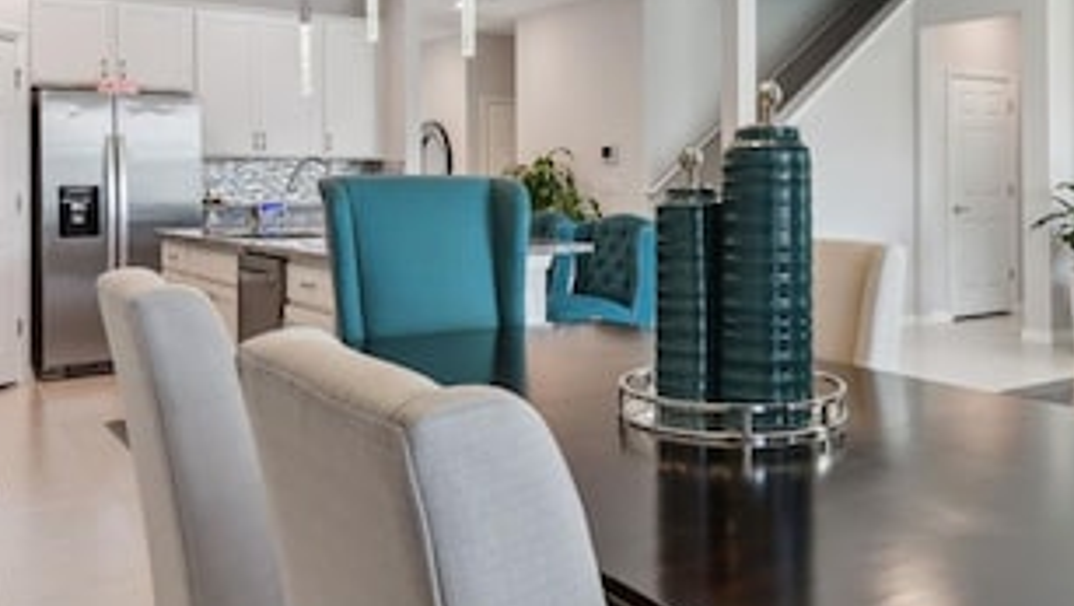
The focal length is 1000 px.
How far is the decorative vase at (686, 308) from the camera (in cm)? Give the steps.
Opposite edges: (689, 188), (686, 401)
Physical size ≈ 31.5 cm
Apparent size = √((689 − 686)² + (401 − 188)²) = 213 px
Distance from the camera = focal length × physical size ÷ apparent size = 1000 × 31.5 ÷ 213 = 147.9 cm
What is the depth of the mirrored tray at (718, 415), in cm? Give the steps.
Opposite edges: (616, 407), (848, 413)
Physical size ≈ 33.0 cm
Apparent size = √((848 − 616)² + (413 − 407)²) = 232 px
Distance from the camera = focal length × physical size ÷ apparent size = 1000 × 33.0 ÷ 232 = 142.2 cm
